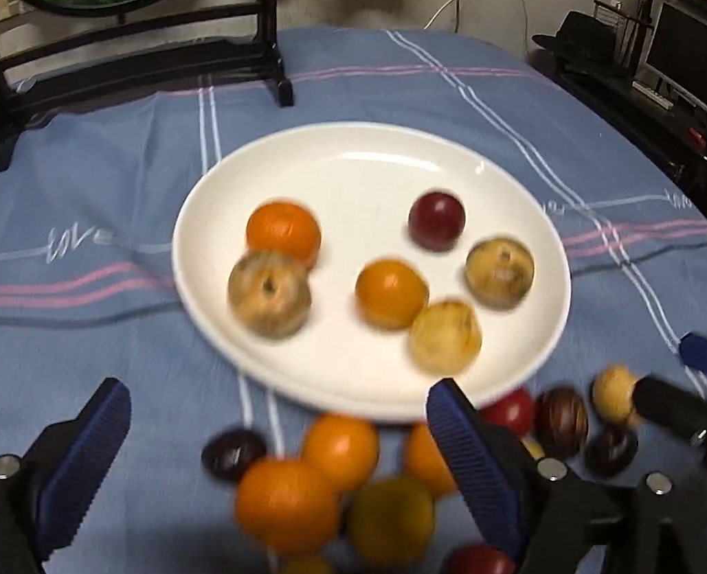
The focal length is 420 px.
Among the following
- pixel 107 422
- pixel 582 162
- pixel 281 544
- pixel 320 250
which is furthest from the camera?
pixel 582 162

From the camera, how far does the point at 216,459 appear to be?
6.60 inches

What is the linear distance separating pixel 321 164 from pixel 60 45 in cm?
33.6

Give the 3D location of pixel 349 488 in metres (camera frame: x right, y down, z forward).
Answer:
(0.001, 0.086, 0.167)

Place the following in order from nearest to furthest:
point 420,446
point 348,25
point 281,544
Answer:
1. point 281,544
2. point 420,446
3. point 348,25

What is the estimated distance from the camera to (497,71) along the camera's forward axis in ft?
1.753

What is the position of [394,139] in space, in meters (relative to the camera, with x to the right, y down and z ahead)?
(0.038, -0.123, 0.340)

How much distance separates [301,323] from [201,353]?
0.057m

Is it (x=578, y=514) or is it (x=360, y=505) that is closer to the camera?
(x=578, y=514)

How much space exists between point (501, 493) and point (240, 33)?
45.88 inches

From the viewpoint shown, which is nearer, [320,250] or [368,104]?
[320,250]

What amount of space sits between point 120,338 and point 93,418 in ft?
0.514

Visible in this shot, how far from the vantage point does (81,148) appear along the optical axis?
343 millimetres

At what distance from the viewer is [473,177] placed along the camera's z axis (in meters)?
0.325

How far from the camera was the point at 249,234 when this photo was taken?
237 mm

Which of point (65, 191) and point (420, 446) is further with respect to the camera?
point (65, 191)

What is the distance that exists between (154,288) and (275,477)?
0.466ft

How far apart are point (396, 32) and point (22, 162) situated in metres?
0.578

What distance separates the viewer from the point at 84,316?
224mm

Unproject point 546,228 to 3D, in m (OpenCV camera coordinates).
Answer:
(0.140, -0.039, 0.278)

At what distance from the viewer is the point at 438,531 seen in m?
0.174

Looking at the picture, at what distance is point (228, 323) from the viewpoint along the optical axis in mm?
216

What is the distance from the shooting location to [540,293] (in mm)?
255
